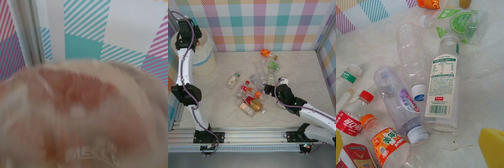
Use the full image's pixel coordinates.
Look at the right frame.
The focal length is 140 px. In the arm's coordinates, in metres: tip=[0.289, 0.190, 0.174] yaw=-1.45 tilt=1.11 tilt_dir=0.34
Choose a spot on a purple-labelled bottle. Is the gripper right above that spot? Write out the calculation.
Purple-labelled bottle: at (400, 105)
Spot straight below the gripper: (450, 160)
Gap right in the image ≈ -0.062 m
Gap up in the image ≈ 0.084 m
Image right, in the arm's axes = (cos(yaw), sin(yaw)) = (cos(-1.45), sin(-1.45)) = (0.121, -0.993)
Image up, in the arm's axes = (-sin(yaw), cos(yaw)) = (0.993, 0.121)
Move = gap right · image right + gap up · image up = -0.062 · (0.121, -0.993) + 0.084 · (0.993, 0.121) = (0.076, 0.072) m
Target = tip + move = (0.289, 0.190) + (0.076, 0.072) = (0.365, 0.262) m
Length of the move = √(0.076² + 0.072²) = 0.105 m
Lined up (within 0.02 m)? 0.105 ≥ 0.02, so no
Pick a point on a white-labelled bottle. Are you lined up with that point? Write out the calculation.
White-labelled bottle: at (444, 91)
Spot straight below the gripper: (450, 160)
Gap right in the image ≈ 0.017 m (measured parallel to the ground, though from here the point appears left of the landing spot)
Gap up in the image ≈ 0.085 m
Image right, in the arm's axes = (cos(yaw), sin(yaw)) = (cos(-1.45), sin(-1.45)) = (0.121, -0.993)
Image up, in the arm's axes = (-sin(yaw), cos(yaw)) = (0.993, 0.121)
Move = gap right · image right + gap up · image up = 0.017 · (0.121, -0.993) + 0.085 · (0.993, 0.121) = (0.086, -0.007) m
Target = tip + move = (0.289, 0.190) + (0.086, -0.007) = (0.375, 0.183) m
Length of the move = √(0.086² + (-0.007)²) = 0.086 m
Lined up (within 0.02 m)? 0.086 ≥ 0.02, so no
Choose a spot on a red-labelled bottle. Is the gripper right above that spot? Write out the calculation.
Red-labelled bottle: at (349, 120)
Spot straight below the gripper: (450, 160)
Gap right in the image ≈ -0.178 m
Gap up in the image ≈ 0.072 m
Image right, in the arm's axes = (cos(yaw), sin(yaw)) = (cos(-1.45), sin(-1.45)) = (0.121, -0.993)
Image up, in the arm's axes = (-sin(yaw), cos(yaw)) = (0.993, 0.121)
Move = gap right · image right + gap up · image up = -0.178 · (0.121, -0.993) + 0.072 · (0.993, 0.121) = (0.050, 0.185) m
Target = tip + move = (0.289, 0.190) + (0.050, 0.185) = (0.339, 0.375) m
Length of the move = √(0.050² + 0.185²) = 0.192 m
Lined up (within 0.02 m)? 0.192 ≥ 0.02, so no
